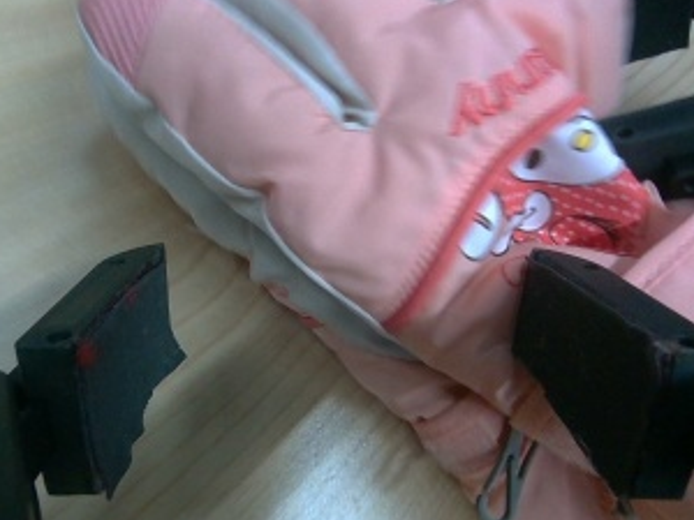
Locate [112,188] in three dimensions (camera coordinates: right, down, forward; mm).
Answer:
(-63, -19, 129)

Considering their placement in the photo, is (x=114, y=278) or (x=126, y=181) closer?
(x=114, y=278)

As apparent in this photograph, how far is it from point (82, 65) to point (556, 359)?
14.1 centimetres

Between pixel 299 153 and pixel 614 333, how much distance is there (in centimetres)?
5.6

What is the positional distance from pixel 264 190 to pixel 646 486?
7.3 centimetres

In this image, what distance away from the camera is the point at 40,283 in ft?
0.376

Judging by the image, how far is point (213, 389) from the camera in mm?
123

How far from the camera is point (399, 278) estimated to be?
3.62 inches

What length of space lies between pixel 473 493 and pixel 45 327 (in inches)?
4.51

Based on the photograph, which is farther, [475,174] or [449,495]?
[449,495]

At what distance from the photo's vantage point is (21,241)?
0.380 feet

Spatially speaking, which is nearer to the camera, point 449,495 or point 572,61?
point 572,61

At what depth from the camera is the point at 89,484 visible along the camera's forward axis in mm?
65

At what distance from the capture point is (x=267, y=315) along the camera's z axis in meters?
0.134

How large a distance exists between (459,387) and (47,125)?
12.4 cm

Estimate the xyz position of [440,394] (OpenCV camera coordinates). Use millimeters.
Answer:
(21, 31, 119)

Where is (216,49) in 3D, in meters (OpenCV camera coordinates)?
(-0.024, -0.039, 0.091)

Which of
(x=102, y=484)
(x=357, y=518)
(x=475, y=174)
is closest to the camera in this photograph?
(x=102, y=484)

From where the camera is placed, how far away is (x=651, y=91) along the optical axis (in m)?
0.238

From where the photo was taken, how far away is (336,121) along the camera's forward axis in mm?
91

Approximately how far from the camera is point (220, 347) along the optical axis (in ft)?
0.416

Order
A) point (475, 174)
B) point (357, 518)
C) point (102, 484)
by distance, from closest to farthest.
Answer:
point (102, 484) → point (475, 174) → point (357, 518)

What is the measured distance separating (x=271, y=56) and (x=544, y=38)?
52 mm
